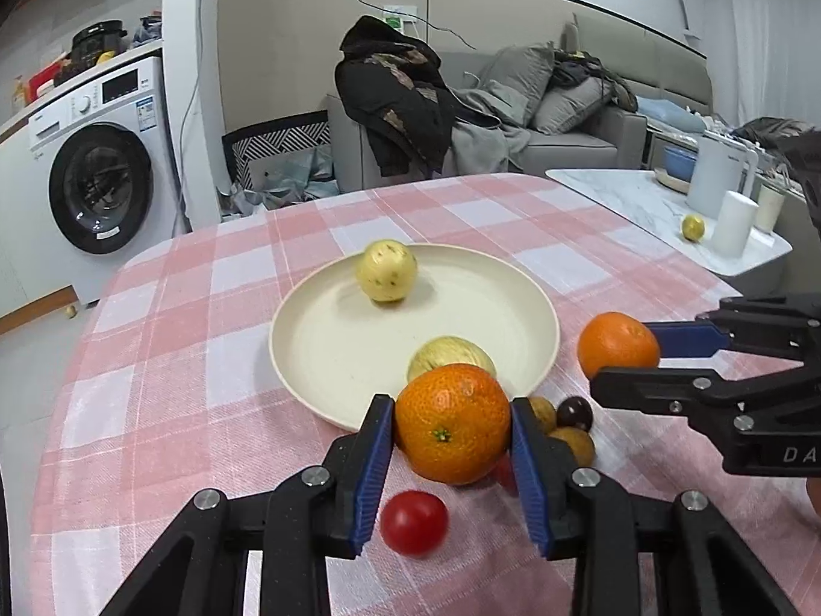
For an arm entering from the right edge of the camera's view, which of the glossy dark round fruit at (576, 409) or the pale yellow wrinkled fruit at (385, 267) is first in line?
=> the glossy dark round fruit
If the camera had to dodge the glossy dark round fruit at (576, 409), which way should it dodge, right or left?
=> left
